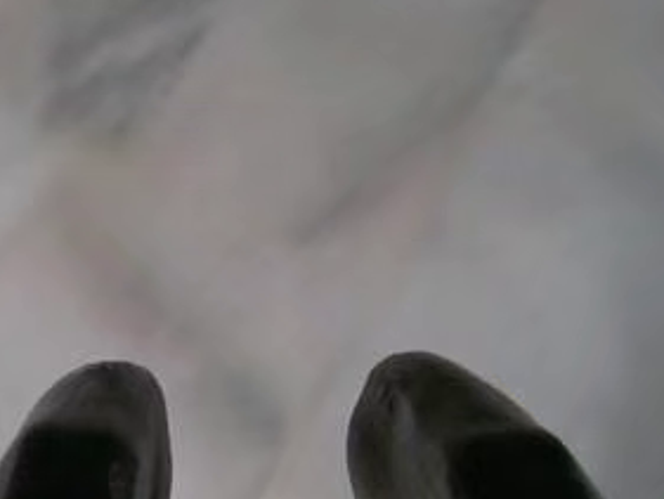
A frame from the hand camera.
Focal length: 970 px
The camera is separated from the point at (x=55, y=133) by 75.1 cm.
Seen from the camera, the point at (x=138, y=228) lies at a depth of 72.3 cm.
From where the picture was taken, the point at (x=223, y=441) is about 67.6 cm away.
Seen from the camera, the point at (x=433, y=119) lies at a depth of 75.8 cm.
In this image, the depth of the point at (x=454, y=325) is roughly 69.0 cm.
The point at (x=464, y=128) sits 75.8 cm from the camera.
